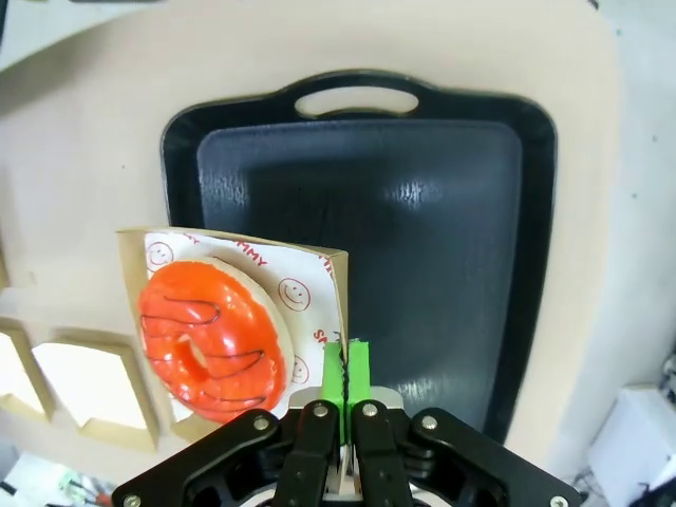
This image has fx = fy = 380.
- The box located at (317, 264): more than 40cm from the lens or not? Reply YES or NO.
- NO
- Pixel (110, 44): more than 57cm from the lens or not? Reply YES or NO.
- NO
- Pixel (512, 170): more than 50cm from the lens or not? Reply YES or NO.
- NO
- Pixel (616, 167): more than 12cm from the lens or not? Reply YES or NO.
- YES
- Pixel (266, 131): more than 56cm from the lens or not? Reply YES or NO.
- NO
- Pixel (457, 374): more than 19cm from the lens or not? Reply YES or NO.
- YES
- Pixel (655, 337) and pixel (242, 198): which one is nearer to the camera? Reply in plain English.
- Closer: pixel (242, 198)
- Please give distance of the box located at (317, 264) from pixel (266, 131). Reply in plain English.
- That's roughly 15.7cm.
